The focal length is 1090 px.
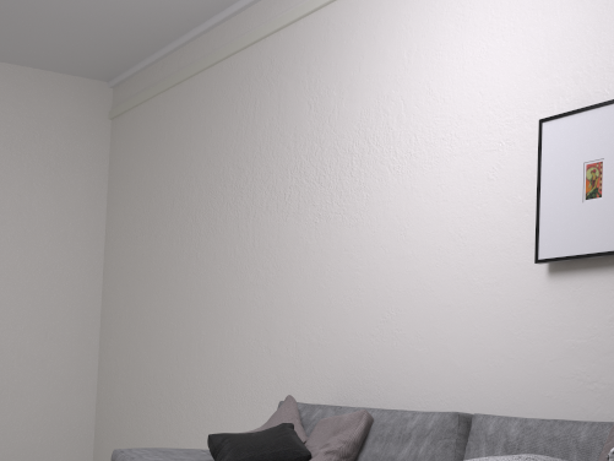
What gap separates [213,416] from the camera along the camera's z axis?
663cm

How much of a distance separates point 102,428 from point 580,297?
16.1 ft

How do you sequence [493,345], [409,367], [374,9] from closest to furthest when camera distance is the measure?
1. [493,345]
2. [409,367]
3. [374,9]

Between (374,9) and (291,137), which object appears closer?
(374,9)

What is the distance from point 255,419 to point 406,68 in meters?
2.19

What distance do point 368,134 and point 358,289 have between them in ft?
2.58

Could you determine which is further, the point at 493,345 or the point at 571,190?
the point at 493,345

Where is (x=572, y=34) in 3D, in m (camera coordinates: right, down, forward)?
(1.04, -0.76, 4.42)

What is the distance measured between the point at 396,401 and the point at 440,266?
680 mm

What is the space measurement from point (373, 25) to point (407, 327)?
159cm

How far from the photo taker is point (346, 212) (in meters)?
5.64

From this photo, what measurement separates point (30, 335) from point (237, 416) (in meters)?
2.44

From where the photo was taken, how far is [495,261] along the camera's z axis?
15.2 ft

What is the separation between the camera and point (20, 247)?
816 centimetres

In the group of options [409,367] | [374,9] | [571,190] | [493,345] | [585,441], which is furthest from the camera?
[374,9]

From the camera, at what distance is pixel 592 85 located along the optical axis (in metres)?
4.30

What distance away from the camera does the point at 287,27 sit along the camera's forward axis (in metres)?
6.40

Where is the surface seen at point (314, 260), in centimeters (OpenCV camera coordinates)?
(4, 16, 585)

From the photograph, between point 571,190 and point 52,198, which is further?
point 52,198

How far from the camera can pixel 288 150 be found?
20.4 feet

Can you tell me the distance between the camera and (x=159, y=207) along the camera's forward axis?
7.68 meters

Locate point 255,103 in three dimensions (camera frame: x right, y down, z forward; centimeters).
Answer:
(-31, -76, 663)

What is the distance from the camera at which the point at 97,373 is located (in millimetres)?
8370
